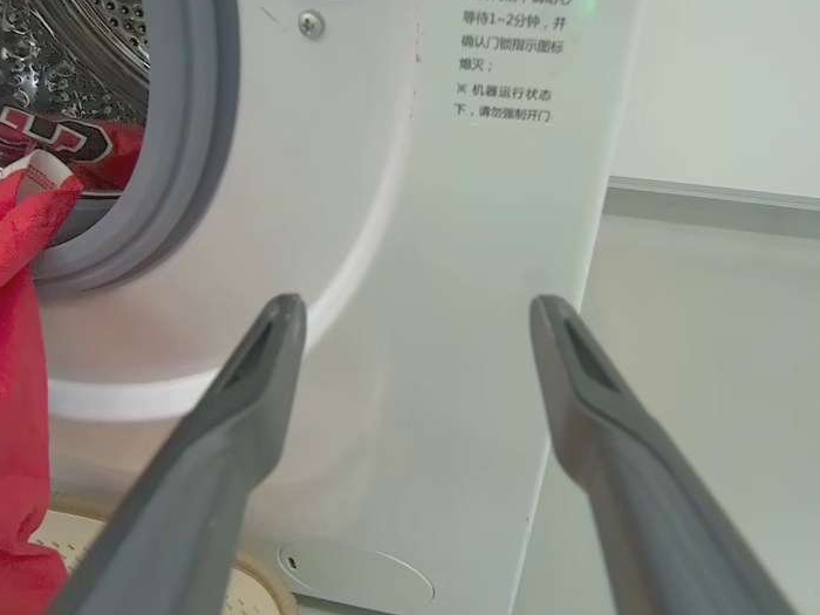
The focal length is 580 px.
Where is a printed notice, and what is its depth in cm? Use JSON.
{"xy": [517, 9], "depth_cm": 14.8}
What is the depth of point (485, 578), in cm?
34.4
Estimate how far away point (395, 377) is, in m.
0.245
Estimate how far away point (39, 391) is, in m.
0.264
